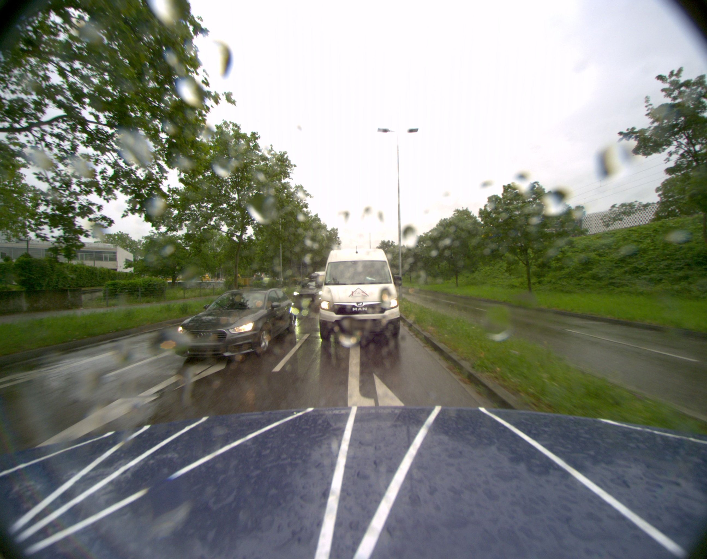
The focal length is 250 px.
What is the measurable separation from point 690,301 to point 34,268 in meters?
34.8

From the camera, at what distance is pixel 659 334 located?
309 inches

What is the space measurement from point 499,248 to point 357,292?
16.4 m

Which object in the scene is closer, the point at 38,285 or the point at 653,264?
the point at 38,285

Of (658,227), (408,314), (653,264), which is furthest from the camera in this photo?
(658,227)

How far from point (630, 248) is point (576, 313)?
14.1 m

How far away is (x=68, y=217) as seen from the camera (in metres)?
8.99

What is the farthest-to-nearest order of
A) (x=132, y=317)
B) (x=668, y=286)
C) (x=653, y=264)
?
(x=653, y=264), (x=668, y=286), (x=132, y=317)

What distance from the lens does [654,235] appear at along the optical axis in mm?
19880

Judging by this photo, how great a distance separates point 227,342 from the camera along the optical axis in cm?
453

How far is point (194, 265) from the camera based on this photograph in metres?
34.4

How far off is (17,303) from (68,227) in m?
10.5

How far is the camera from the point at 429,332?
6.71 metres

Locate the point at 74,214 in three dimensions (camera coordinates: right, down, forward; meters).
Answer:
(-10.99, -2.64, 9.72)

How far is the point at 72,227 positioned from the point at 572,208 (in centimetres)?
2520

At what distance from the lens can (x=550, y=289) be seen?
21163mm

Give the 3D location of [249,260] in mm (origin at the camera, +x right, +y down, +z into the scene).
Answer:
(-9305, -1894, 21848)

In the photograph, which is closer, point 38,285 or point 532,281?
point 38,285

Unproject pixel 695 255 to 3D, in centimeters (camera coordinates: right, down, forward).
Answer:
(1964, -154, 1431)

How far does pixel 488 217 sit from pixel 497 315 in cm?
1130

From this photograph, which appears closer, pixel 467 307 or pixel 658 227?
pixel 467 307

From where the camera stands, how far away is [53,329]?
28.0ft

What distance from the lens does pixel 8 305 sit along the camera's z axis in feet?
42.7
